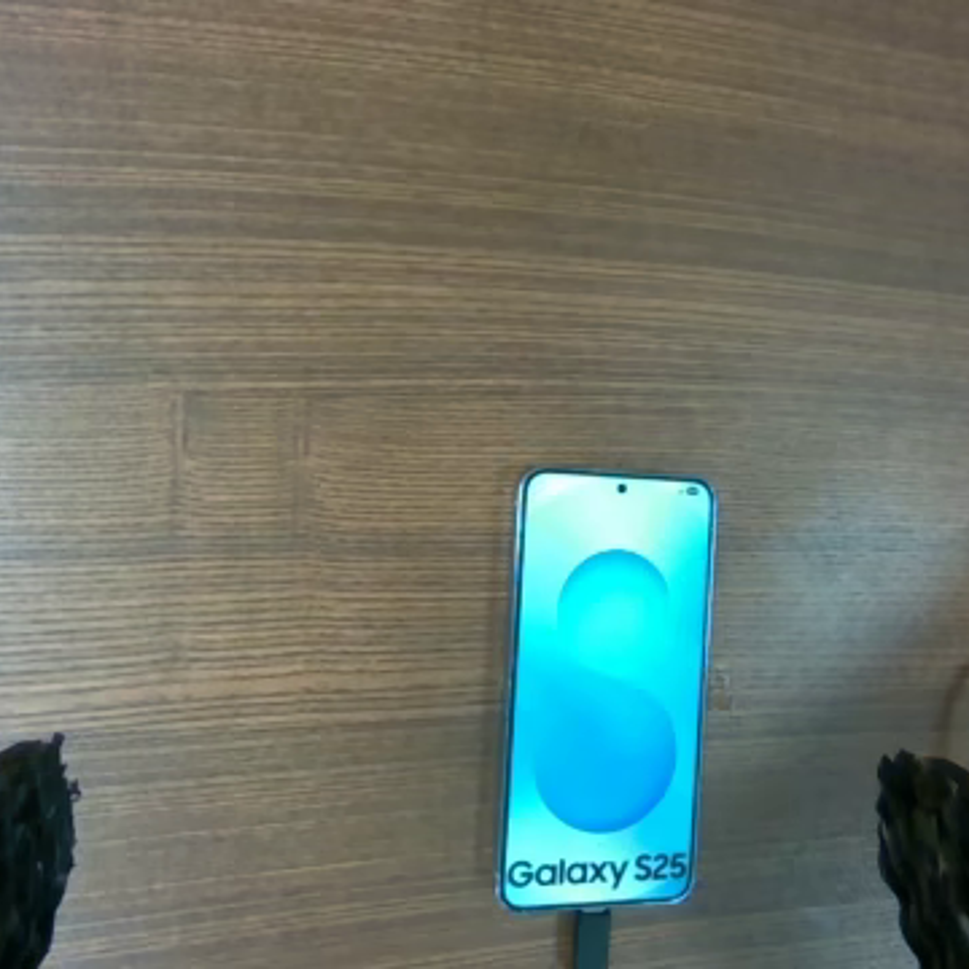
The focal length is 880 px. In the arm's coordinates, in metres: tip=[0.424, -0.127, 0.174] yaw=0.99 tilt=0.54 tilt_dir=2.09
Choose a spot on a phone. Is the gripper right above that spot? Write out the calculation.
Phone: at (615, 528)
Where the gripper would land: (334, 607)
Gap right in the image ≈ 0.093 m
Gap up in the image ≈ 0.025 m
Image right, in the arm's axes = (cos(yaw), sin(yaw)) = (cos(0.99), sin(0.99)) = (0.549, 0.836)
Image up, in the arm's axes = (-sin(yaw), cos(yaw)) = (-0.836, 0.549)
Move = gap right * image right + gap up * image up = 0.093 * (0.549, 0.836) + 0.025 * (-0.836, 0.549) = (0.030, 0.091) m
New position = tip + move = (0.424, -0.127) + (0.030, 0.091) = (0.454, -0.036) m
Length of the move = sqrt(0.030^2 + 0.091^2) = 0.096 m
Lined up (within 0.02 m)? 0.096 >= 0.02, so no
